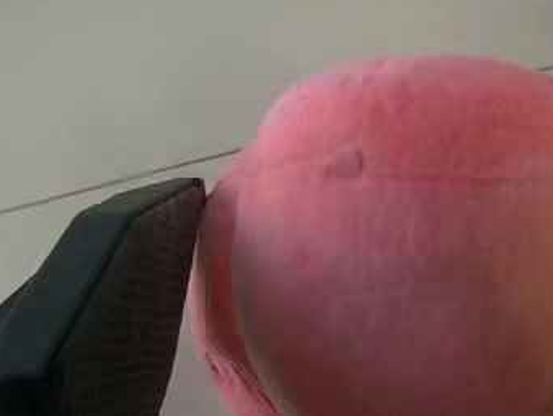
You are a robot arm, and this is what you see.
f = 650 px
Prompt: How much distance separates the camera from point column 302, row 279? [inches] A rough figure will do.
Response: 3 inches or so.

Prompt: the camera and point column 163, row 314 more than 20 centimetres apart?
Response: No

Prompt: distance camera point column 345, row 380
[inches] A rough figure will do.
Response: 3 inches.

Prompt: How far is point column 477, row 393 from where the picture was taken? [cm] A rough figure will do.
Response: Close to 7 centimetres.

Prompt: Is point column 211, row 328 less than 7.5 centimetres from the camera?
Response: No

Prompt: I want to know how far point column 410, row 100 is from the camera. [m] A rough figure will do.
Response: It's roughly 0.08 metres from the lens.

